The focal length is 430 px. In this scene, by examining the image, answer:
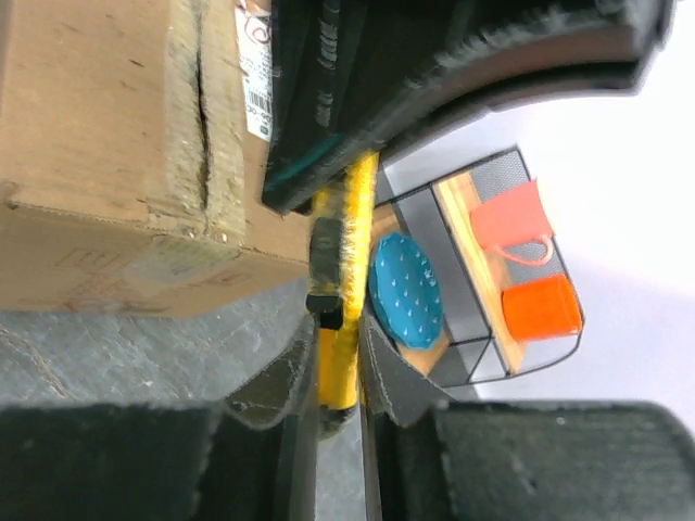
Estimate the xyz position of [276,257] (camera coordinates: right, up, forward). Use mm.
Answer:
(-43, 2, 266)

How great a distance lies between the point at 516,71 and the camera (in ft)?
0.359

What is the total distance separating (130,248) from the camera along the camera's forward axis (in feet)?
0.726

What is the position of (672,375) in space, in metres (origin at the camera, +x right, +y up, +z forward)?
(0.549, -0.190, 0.703)

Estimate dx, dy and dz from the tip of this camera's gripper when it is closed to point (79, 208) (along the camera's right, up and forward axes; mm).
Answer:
(-113, 44, 33)

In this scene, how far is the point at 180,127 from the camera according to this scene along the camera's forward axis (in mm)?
238

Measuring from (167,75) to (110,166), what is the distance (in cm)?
7.7

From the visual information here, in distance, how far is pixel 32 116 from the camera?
0.179 m

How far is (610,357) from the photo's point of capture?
2.444 ft

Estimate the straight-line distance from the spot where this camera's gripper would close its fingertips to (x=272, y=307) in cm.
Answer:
36.5

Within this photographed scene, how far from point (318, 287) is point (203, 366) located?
310 mm

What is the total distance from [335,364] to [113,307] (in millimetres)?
255

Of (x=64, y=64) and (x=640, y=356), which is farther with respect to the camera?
(x=640, y=356)

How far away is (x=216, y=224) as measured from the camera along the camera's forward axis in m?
0.235

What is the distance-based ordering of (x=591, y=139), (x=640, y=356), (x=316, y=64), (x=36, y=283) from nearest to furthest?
(x=316, y=64)
(x=36, y=283)
(x=591, y=139)
(x=640, y=356)

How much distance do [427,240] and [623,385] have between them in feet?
1.423

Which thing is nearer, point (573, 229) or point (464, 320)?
point (573, 229)

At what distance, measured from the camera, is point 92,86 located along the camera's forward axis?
0.204 metres

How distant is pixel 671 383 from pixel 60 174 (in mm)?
889

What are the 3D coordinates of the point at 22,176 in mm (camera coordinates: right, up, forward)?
(-130, 34, 169)

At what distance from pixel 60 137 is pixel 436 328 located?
0.635 meters

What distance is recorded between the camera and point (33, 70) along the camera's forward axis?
186mm

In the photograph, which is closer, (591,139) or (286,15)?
(286,15)

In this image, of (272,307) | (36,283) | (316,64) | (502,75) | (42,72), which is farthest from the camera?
(272,307)

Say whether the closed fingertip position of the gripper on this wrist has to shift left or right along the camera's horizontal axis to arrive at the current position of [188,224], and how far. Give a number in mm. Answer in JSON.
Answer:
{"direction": "left", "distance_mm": 81}

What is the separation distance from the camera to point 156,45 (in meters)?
0.242

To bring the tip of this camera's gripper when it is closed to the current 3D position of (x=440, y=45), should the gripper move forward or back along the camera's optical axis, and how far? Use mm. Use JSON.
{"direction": "back", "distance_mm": 44}
